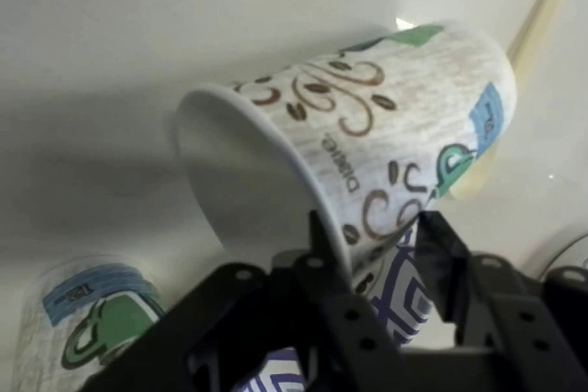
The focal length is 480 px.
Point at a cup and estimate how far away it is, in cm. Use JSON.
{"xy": [346, 137], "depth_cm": 13.5}
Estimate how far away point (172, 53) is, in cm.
18.0
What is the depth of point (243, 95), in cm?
13.9
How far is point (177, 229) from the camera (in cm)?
22.7
